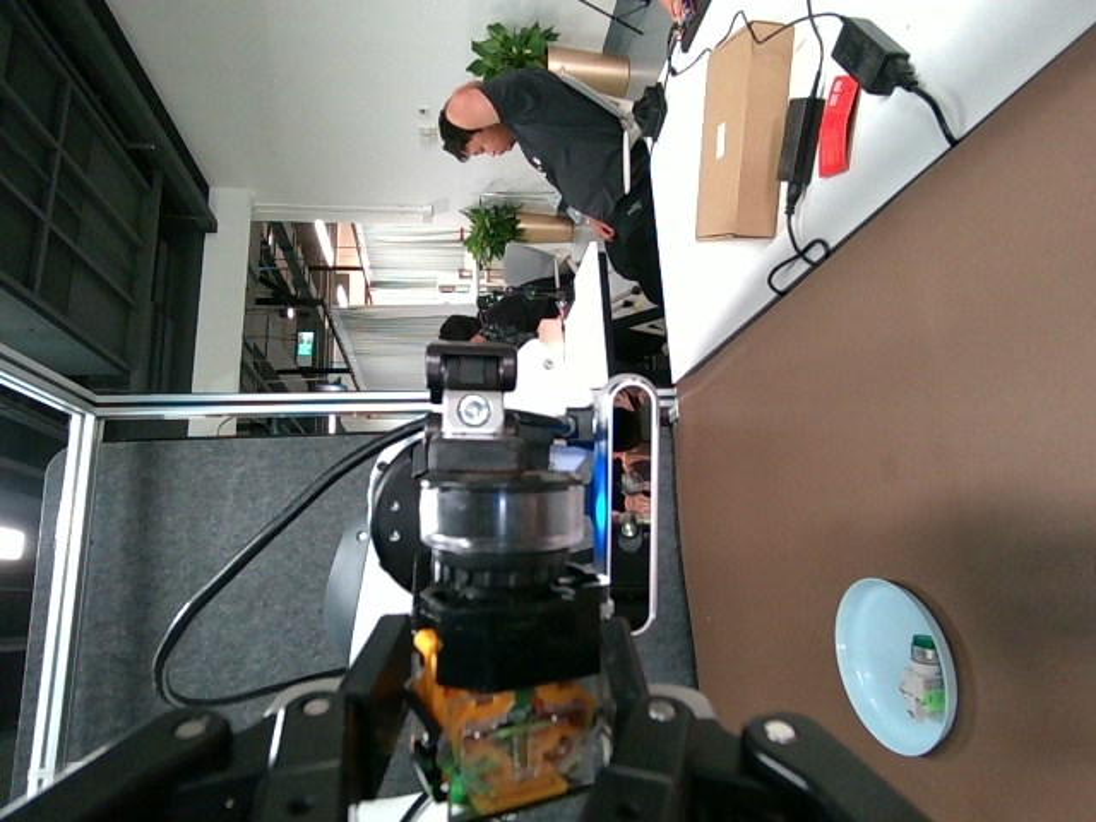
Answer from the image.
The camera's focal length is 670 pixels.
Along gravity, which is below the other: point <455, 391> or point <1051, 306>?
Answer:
point <1051, 306>
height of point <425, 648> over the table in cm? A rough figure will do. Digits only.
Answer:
50
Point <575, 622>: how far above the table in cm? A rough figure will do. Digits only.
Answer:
47
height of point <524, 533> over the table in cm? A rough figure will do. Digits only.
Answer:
48
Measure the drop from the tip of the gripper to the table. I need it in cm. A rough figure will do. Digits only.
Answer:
48
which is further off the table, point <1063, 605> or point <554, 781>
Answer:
point <554, 781>
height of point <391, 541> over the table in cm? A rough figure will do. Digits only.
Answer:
52
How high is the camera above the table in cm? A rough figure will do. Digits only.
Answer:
50
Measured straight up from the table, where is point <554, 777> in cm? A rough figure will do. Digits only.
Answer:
47
